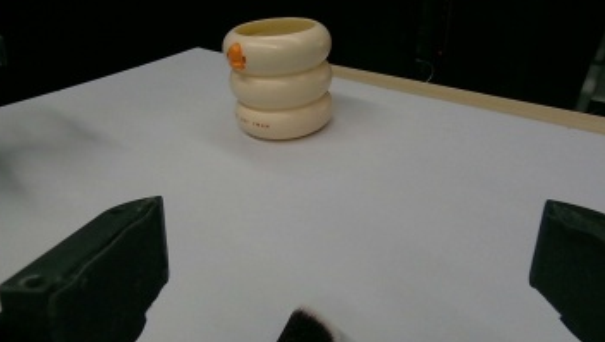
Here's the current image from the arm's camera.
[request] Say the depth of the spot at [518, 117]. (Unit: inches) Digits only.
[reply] 14.7
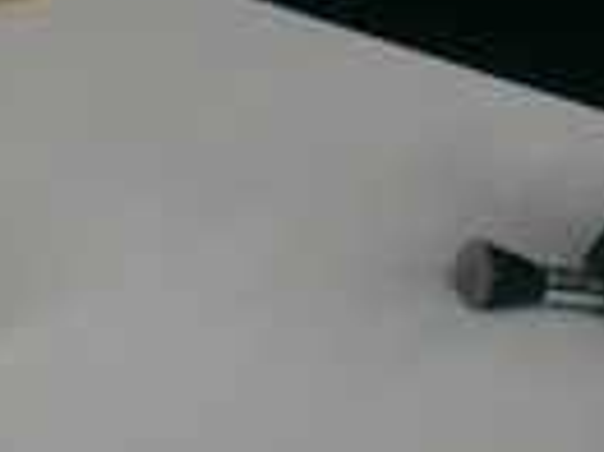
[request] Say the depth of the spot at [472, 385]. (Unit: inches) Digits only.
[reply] 13.4
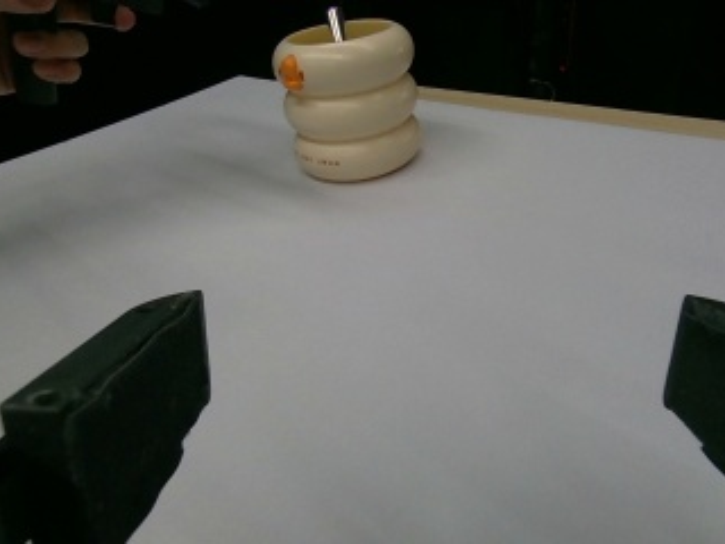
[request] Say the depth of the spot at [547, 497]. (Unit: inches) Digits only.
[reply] 6.4
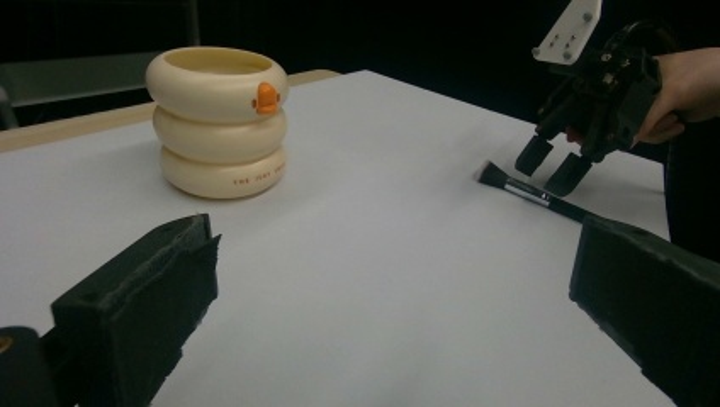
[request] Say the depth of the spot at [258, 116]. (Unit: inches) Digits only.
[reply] 10.5
